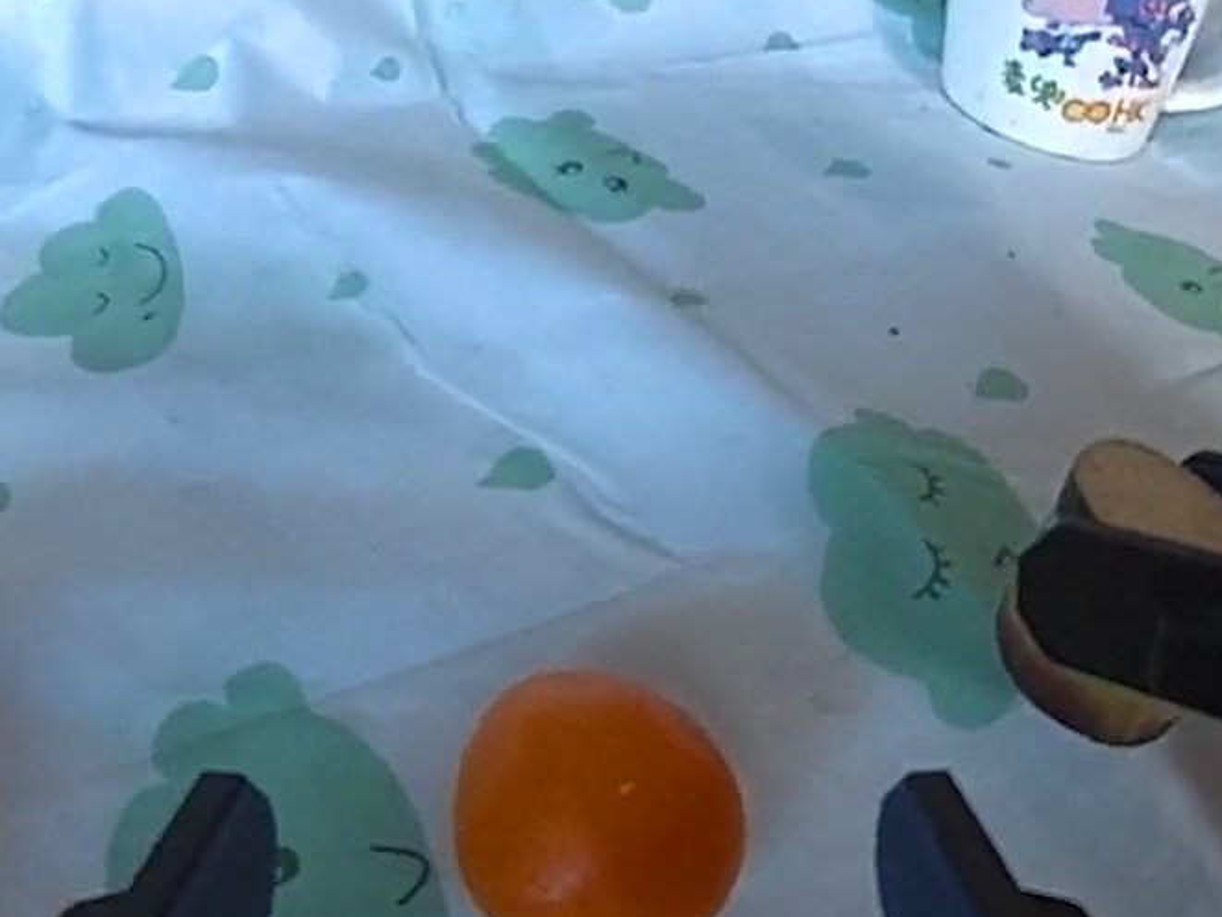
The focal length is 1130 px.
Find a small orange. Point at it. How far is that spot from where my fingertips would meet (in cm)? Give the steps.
Where the fingertips would meet: pixel (573, 800), depth ≈ 13.1 cm
Small orange: pixel (601, 829), depth ≈ 12.1 cm
Forward = object depth - fingertip depth = 12.1 - 13.1 = -1.0 cm
Right of the fingertips ≈ 0.3 cm
Down from the fingertips ≈ 0.1 cm
Total distance = √(forward² + right² + down²) = √((-1.0)² + 0.3² + 0.1²) = 1.0 cm
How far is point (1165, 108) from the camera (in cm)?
32.8
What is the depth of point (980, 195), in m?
0.291
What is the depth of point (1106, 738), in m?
0.142
